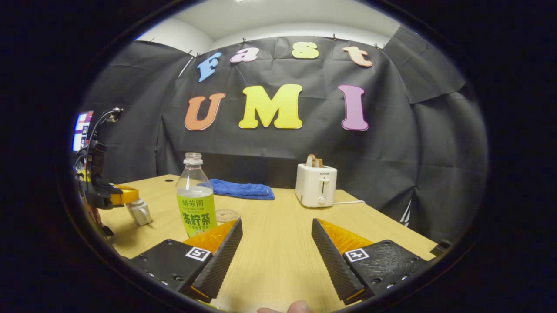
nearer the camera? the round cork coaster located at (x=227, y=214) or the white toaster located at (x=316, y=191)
It looks like the round cork coaster is nearer.
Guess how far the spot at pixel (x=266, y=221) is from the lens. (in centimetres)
It's about 39.3 centimetres away.
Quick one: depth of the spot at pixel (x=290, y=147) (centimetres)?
Around 76.0 centimetres.
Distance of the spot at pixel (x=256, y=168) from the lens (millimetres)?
Approximately 801 millimetres.
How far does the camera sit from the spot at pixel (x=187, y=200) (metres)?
I'd say 0.181 metres.
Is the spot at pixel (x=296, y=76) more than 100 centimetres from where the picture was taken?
No.
